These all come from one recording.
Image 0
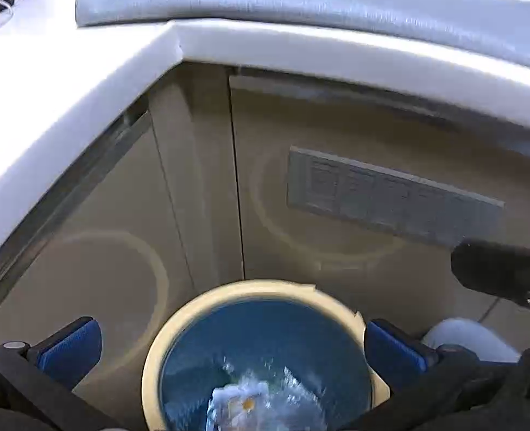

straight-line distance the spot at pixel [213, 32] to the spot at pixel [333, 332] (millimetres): 388
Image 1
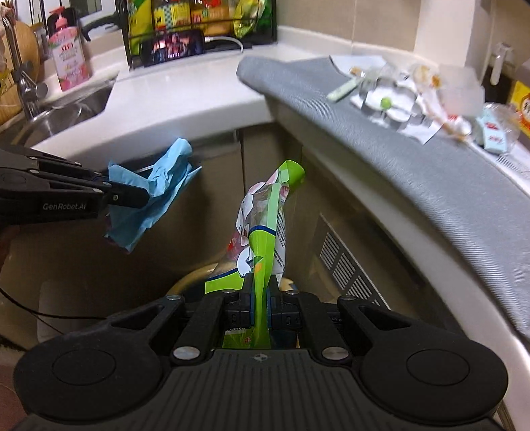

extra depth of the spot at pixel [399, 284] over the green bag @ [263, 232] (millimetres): 69
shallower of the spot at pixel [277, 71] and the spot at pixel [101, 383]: spot at pixel [101, 383]
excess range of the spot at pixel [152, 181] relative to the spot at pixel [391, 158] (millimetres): 70
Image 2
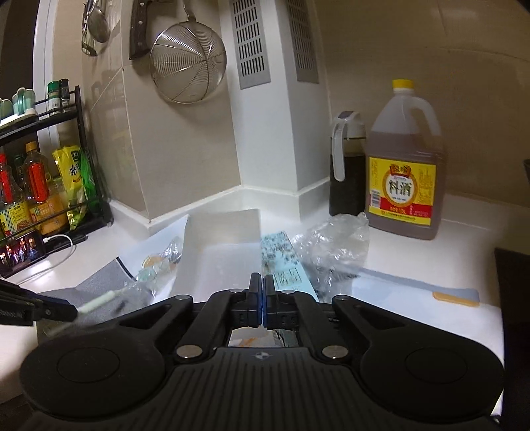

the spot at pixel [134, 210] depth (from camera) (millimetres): 458
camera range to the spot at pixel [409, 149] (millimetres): 317
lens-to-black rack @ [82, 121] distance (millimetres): 511
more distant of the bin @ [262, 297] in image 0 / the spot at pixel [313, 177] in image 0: bin @ [262, 297] in image 0
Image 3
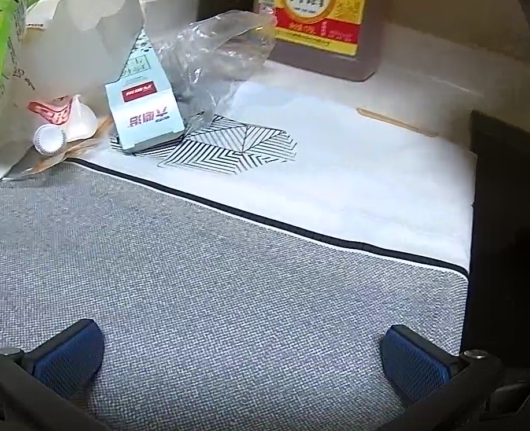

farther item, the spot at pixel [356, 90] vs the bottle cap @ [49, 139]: spot at pixel [356, 90]
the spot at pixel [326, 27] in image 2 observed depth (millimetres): 403
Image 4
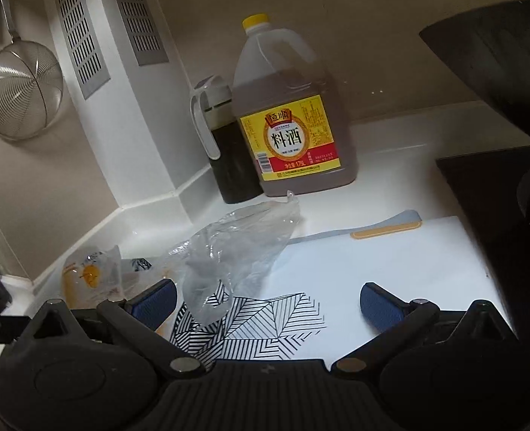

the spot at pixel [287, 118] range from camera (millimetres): 339
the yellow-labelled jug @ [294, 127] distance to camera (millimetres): 342
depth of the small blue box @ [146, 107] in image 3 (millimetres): 235
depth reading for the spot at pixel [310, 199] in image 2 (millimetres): 483
